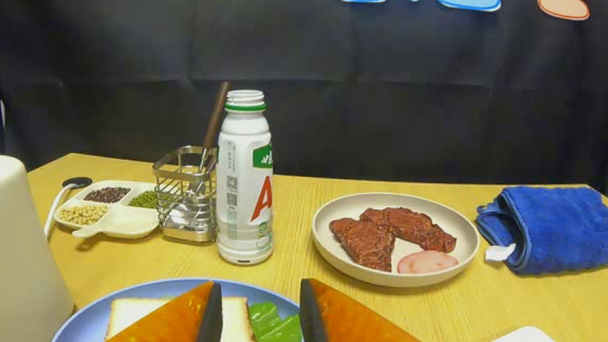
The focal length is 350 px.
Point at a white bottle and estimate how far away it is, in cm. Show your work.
Pixel: (245, 187)
Edge pixels: (216, 177), (271, 177)
Size in the image = 271 - 216 = 55 px
True size ~ 5.4 cm
Distance from the camera = focal length * true size / size in the image = 350 * 5.4 / 55 = 34.4 cm
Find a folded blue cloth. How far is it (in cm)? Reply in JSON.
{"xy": [551, 230], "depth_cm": 29.3}
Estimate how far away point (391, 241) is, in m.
0.37
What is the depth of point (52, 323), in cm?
20.3
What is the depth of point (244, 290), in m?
0.28
